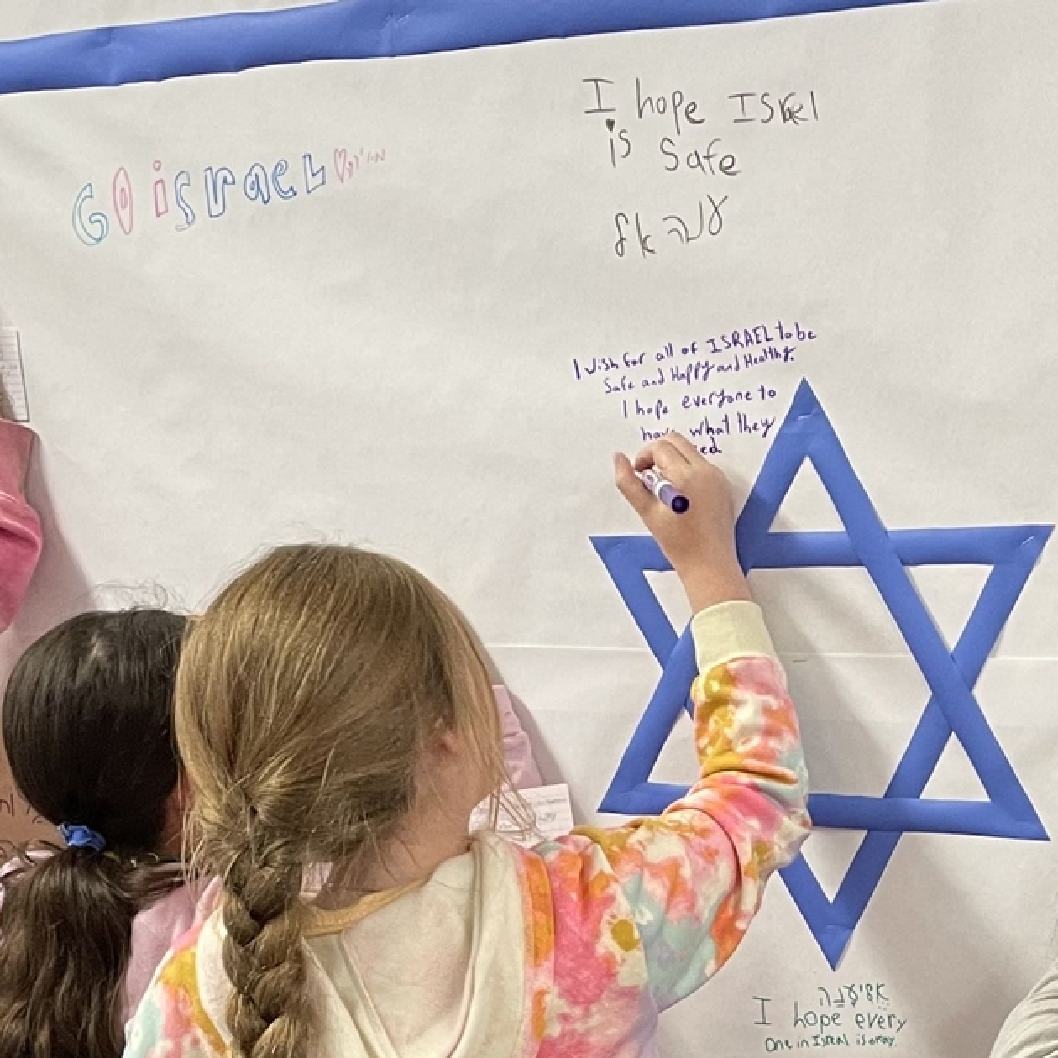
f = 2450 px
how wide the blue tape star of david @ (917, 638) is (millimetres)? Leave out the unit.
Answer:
385
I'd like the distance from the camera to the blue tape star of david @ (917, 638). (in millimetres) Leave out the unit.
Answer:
2239
